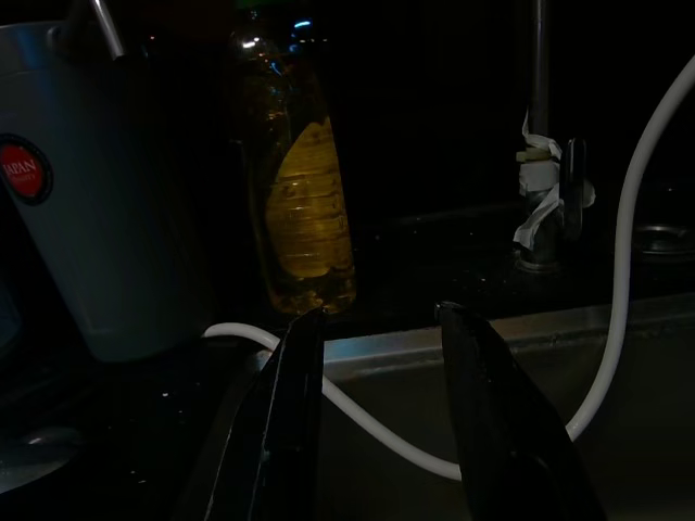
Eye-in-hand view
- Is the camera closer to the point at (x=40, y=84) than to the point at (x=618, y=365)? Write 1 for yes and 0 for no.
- 1
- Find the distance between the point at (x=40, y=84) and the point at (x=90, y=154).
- 4.7 cm
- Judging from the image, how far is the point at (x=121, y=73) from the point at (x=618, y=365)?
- 41.2 cm
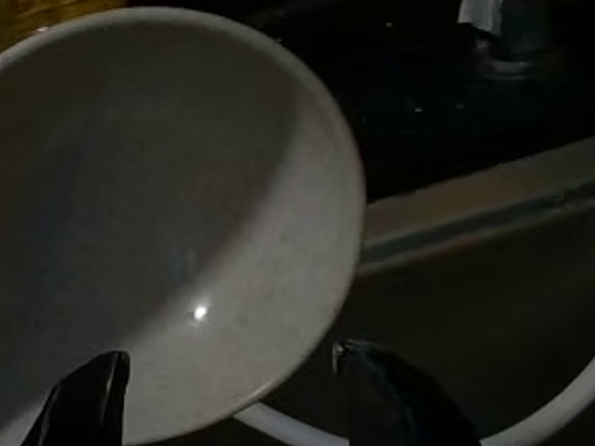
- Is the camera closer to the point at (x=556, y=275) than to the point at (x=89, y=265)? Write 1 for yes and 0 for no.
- 0
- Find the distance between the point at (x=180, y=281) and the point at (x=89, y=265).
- 1.6 cm
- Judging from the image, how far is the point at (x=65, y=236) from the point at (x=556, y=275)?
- 27.0 cm
